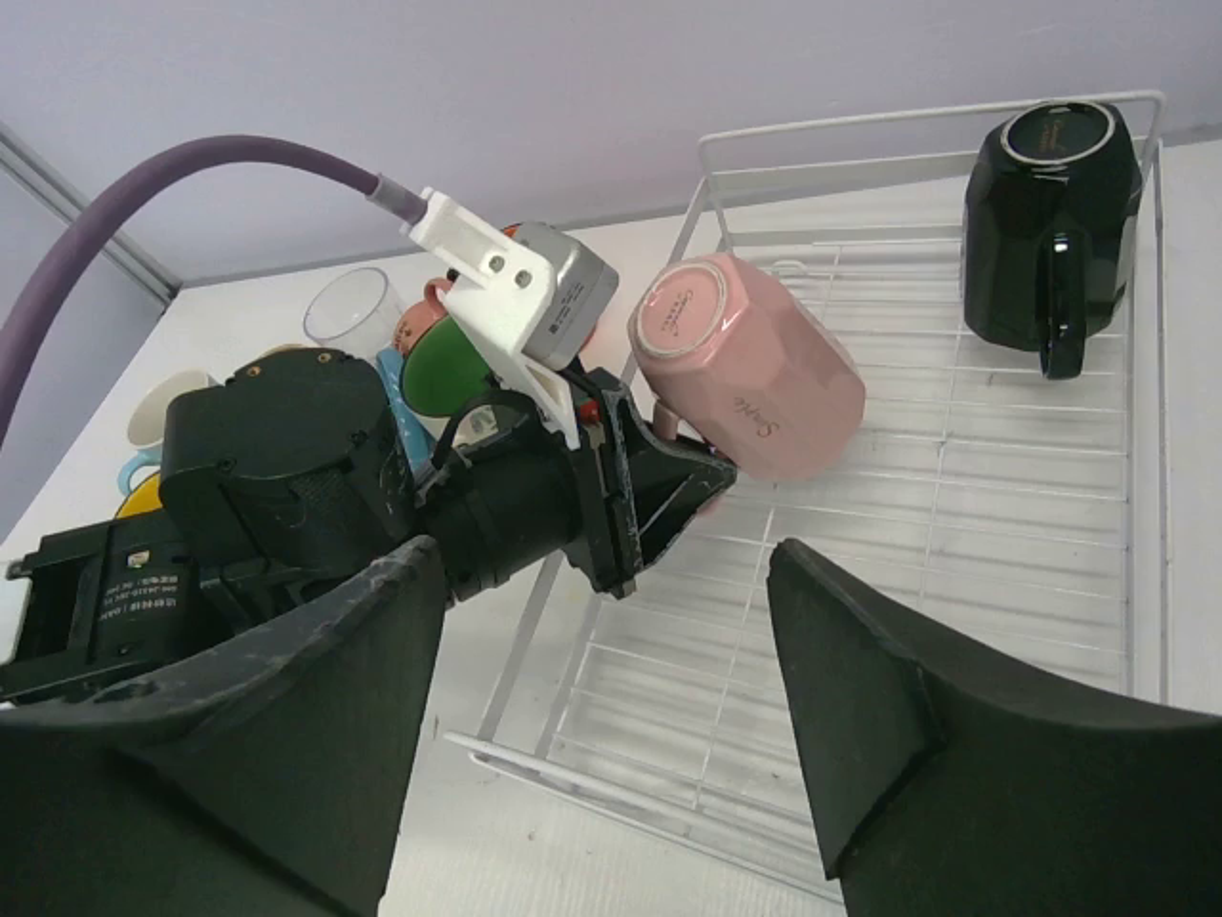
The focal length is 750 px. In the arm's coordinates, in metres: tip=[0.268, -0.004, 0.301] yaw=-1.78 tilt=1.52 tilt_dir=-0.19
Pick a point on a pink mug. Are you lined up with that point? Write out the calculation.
Pink mug: pixel (732, 354)
Going straight down, the gripper lands at: (815, 819)
Error right in the picture: about 0.014 m, after correcting for the viewing angle (in raw pixels, the point is left of the landing spot)
Error up in the picture: about 0.147 m
Picture right, in the arm's axes = (cos(yaw), sin(yaw)) = (cos(-1.78), sin(-1.78)) = (-0.208, -0.978)
Picture up, in the arm's axes = (-sin(yaw), cos(yaw)) = (0.978, -0.208)
Move = error right * picture right + error up * picture up = 0.014 * (-0.208, -0.978) + 0.147 * (0.978, -0.208) = (0.141, -0.044) m
New position = tip + move = (0.268, -0.004) + (0.141, -0.044) = (0.409, -0.048) m
Length of the move = sqrt(0.141^2 + (-0.044)^2) = 0.148 m
Lined up (within 0.02 m)? 0.148 >= 0.02, so no
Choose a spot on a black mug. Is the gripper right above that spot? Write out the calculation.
Black mug: pixel (1054, 190)
Going straight down, the gripper lands at: (815, 819)
Error right in the picture: about 0.168 m
Error up in the picture: about 0.231 m
Picture right, in the arm's axes = (cos(yaw), sin(yaw)) = (cos(-1.78), sin(-1.78)) = (-0.208, -0.978)
Picture up, in the arm's axes = (-sin(yaw), cos(yaw)) = (0.978, -0.208)
Move = error right * picture right + error up * picture up = 0.168 * (-0.208, -0.978) + 0.231 * (0.978, -0.208) = (0.191, -0.212) m
New position = tip + move = (0.268, -0.004) + (0.191, -0.212) = (0.459, -0.216) m
Length of the move = sqrt(0.191^2 + (-0.212)^2) = 0.285 m
Lined up (within 0.02 m)? 0.285 >= 0.02, so no
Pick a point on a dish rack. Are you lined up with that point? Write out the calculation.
Dish rack: pixel (995, 497)
Going straight down, the gripper lands at: (815, 819)
Error right in the picture: about 0.128 m
Error up in the picture: about 0.160 m
Picture right, in the arm's axes = (cos(yaw), sin(yaw)) = (cos(-1.78), sin(-1.78)) = (-0.208, -0.978)
Picture up, in the arm's axes = (-sin(yaw), cos(yaw)) = (0.978, -0.208)
Move = error right * picture right + error up * picture up = 0.128 * (-0.208, -0.978) + 0.160 * (0.978, -0.208) = (0.130, -0.158) m
New position = tip + move = (0.268, -0.004) + (0.130, -0.158) = (0.398, -0.162) m
Length of the move = sqrt(0.130^2 + (-0.158)^2) = 0.205 m
Lined up (within 0.02 m)? 0.205 >= 0.02, so no
